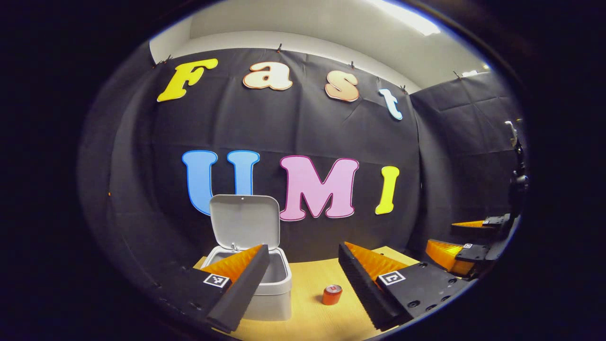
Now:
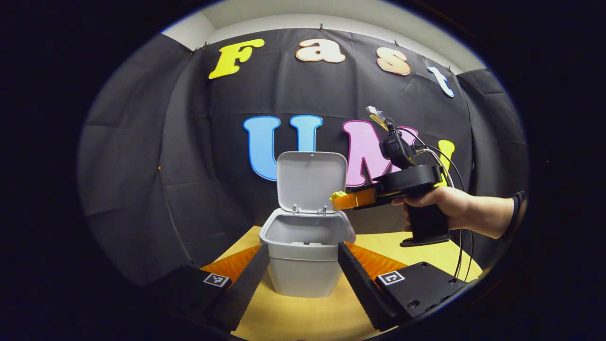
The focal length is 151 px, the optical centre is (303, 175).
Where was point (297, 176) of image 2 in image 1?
[230, 218]
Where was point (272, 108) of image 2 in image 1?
[210, 141]
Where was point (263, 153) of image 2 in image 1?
[201, 189]
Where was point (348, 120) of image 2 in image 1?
[286, 155]
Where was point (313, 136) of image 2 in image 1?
[250, 173]
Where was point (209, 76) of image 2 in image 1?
[157, 99]
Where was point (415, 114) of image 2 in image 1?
[358, 143]
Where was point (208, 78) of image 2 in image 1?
[156, 100]
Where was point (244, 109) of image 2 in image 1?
[183, 141]
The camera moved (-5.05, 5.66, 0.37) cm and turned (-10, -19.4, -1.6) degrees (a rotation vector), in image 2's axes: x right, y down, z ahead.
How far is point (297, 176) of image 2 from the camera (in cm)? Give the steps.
In image 1: (230, 218)
Lens distortion: too large to triangulate
Depth: about 43.0 cm
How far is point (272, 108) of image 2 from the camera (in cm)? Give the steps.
In image 1: (210, 141)
Lens distortion: too large to triangulate
Depth: about 57.0 cm
